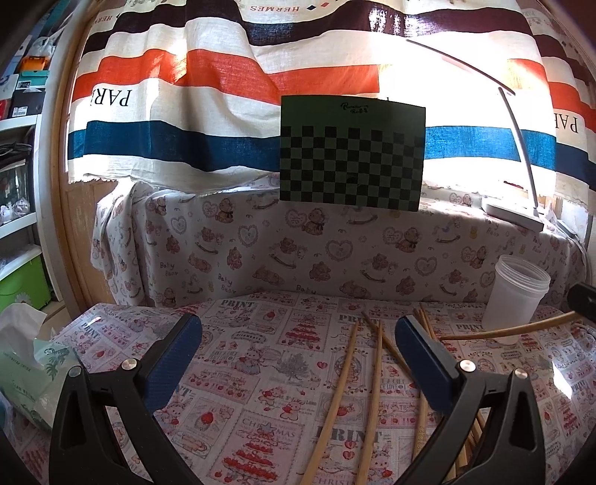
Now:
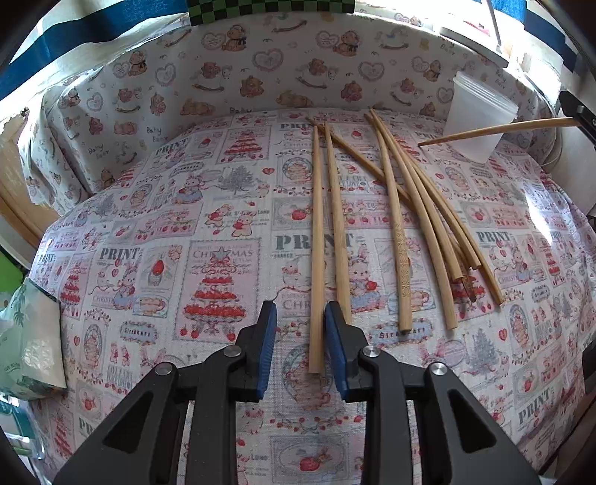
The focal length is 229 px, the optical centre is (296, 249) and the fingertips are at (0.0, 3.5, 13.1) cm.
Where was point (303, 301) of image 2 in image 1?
[327, 479]
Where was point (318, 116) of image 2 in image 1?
[373, 310]
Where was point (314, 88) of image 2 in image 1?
[374, 281]
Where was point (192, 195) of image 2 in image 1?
[251, 367]
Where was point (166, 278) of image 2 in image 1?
[212, 429]
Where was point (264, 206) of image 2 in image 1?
[312, 398]
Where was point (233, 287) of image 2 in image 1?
[272, 456]
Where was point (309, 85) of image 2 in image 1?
[370, 278]
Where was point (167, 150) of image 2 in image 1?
[233, 305]
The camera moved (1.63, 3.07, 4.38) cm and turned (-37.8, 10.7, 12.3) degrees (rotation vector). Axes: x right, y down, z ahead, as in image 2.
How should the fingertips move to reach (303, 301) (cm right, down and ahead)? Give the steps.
Match in image 1: (327, 479)
Lens distortion: too large to triangulate
Depth ≈ 13.5 cm
Right of the camera = (x - centre x) * depth / focal length = (303 - 296) * 13.5 / 229 = 0.4 cm
Down from the camera = (y - centre y) * depth / focal length = (301 - 249) * 13.5 / 229 = 3.1 cm
From the fingertips = (right, down, depth) - fingertips = (0.4, 3.1, 13.5) - (0.0, 3.5, 13.1) = (0.4, -0.4, 0.4) cm
Would the fingertips close on that exact spot? maybe
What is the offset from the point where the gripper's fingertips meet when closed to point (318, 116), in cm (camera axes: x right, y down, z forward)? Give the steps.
Match in image 1: (373, 310)
Lens distortion: too large to triangulate
Depth ≈ 25.6 cm
Right of the camera ≈ 2.8 cm
Down from the camera ≈ -16.9 cm
From the fingertips = (right, down, depth) - fingertips = (2.8, -16.9, 25.6) - (0.0, 3.5, 13.1) = (2.8, -20.4, 12.5) cm
Would the fingertips close on that exact spot? no
